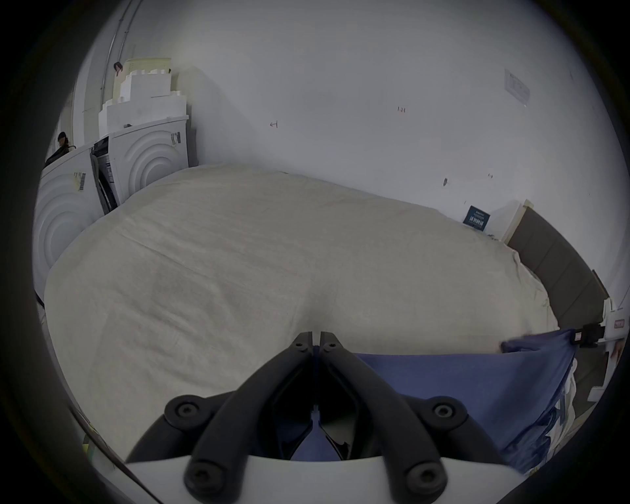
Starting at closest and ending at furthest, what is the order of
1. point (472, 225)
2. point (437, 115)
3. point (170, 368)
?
point (170, 368) → point (437, 115) → point (472, 225)

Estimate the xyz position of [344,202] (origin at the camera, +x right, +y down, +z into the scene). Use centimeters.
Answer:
(11.2, -19.6, 69.9)

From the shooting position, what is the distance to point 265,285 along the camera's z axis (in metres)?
0.335

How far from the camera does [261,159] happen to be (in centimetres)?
99.1

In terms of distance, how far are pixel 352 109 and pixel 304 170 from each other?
1.401ft

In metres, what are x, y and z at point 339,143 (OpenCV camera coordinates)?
(0.122, -0.563, 0.845)

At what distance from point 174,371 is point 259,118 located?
114.9cm

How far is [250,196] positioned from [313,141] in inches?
20.02

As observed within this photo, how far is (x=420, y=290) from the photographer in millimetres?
382

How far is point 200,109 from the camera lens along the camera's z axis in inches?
33.13

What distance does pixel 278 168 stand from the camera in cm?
100.3

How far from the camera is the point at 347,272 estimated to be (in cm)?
39.5

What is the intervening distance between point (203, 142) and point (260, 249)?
1.157 meters

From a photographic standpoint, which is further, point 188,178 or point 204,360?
point 188,178

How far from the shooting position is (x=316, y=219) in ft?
1.816

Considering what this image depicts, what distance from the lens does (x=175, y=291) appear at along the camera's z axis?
28.3cm

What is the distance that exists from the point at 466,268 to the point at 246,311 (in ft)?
2.098

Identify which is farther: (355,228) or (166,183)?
(166,183)

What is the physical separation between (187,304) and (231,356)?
129 millimetres

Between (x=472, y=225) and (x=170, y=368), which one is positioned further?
(x=472, y=225)

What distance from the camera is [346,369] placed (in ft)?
0.231

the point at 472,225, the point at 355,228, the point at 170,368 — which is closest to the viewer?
the point at 170,368

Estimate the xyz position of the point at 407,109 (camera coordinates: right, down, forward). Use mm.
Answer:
(442, -690, 649)
